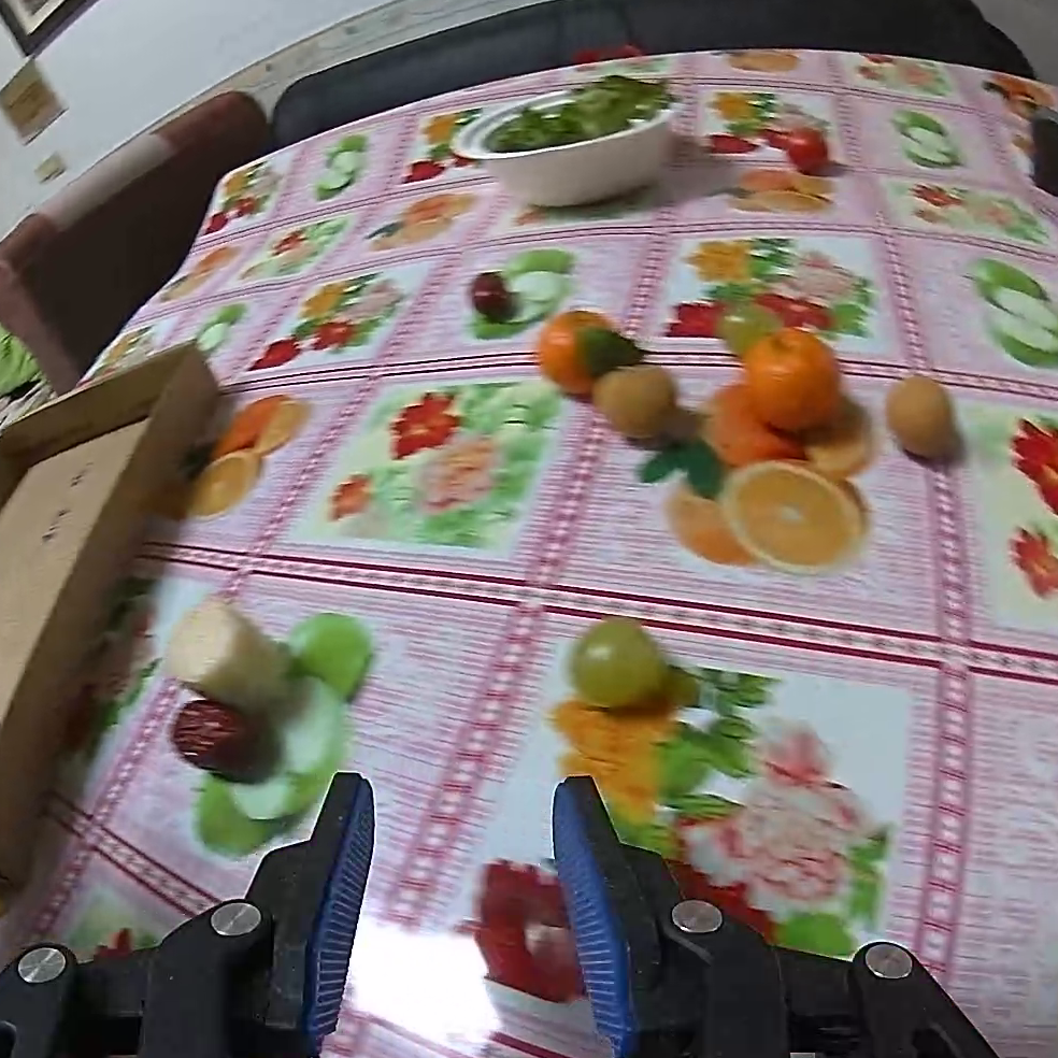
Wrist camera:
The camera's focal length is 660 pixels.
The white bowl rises 65 mm from the table.
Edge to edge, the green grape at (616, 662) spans 23 mm.
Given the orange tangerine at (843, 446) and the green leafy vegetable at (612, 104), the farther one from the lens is the green leafy vegetable.
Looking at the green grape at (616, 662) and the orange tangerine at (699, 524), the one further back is the orange tangerine.
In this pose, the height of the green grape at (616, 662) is 17 mm.
